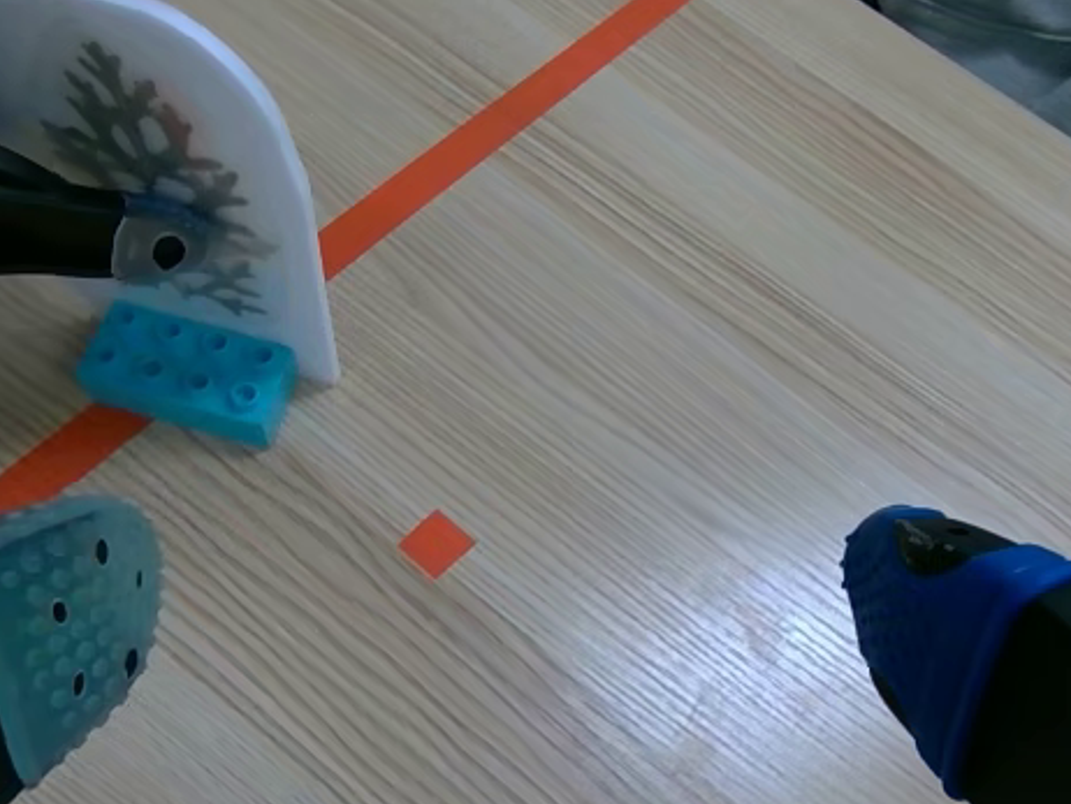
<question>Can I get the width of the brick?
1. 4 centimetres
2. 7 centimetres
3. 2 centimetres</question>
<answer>1</answer>
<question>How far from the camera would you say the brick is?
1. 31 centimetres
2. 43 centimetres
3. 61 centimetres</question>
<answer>1</answer>
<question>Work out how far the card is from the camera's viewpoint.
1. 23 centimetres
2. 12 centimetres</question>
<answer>1</answer>
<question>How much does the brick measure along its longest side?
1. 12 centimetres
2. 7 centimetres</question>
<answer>2</answer>
